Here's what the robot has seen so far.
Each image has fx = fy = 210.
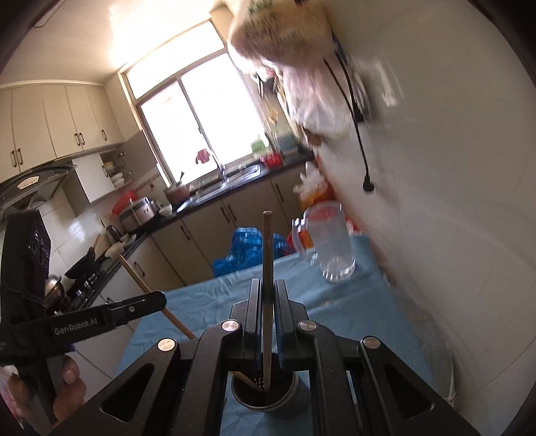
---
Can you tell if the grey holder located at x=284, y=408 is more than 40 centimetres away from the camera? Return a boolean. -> False
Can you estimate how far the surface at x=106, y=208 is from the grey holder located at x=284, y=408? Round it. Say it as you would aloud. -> Two hundred twenty-three centimetres.
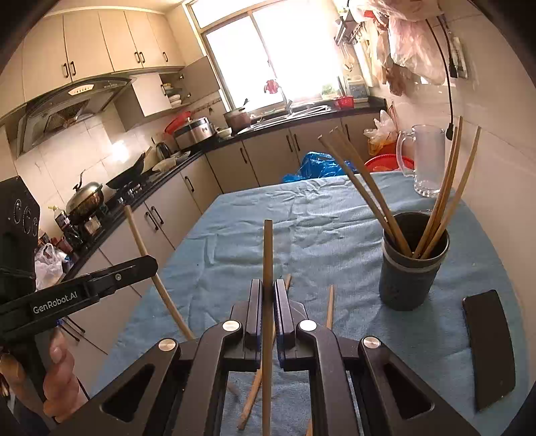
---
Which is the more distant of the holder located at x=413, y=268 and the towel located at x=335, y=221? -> The towel.
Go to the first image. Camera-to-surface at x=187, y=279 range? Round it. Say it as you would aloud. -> One hundred seventy-five centimetres.
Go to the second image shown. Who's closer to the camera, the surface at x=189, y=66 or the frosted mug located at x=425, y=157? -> The frosted mug located at x=425, y=157.
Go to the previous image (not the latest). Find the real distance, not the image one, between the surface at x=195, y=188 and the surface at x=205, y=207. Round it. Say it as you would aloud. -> Sixty-one centimetres.
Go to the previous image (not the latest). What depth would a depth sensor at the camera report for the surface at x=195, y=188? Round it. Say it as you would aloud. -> One hundred ninety-three centimetres.
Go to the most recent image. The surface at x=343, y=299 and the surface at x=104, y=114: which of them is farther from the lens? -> The surface at x=104, y=114.
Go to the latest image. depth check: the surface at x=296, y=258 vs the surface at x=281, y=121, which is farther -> The surface at x=281, y=121.
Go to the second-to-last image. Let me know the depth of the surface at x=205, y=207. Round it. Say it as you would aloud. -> One hundred forty-four centimetres.
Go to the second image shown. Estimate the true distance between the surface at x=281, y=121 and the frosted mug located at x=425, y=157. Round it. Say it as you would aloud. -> One hundred twenty-one centimetres.
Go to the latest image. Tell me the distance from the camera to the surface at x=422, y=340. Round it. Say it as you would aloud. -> Sixteen centimetres.
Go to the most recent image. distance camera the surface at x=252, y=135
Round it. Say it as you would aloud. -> One hundred thirty-eight centimetres.
